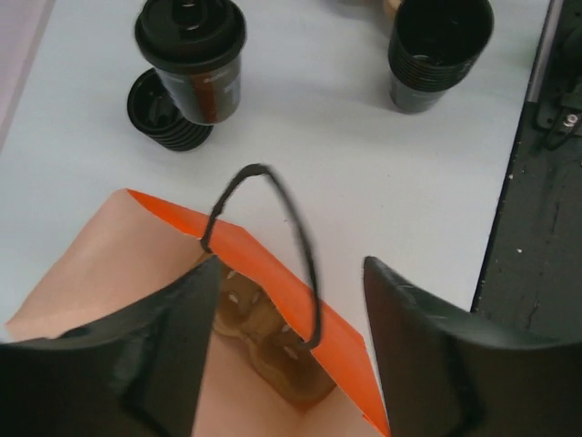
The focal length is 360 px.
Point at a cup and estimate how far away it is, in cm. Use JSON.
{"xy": [193, 40], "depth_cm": 27.4}
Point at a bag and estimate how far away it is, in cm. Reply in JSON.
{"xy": [267, 386], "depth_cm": 40.3}
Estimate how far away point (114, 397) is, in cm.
6.2
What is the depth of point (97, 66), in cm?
53.0
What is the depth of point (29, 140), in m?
0.531
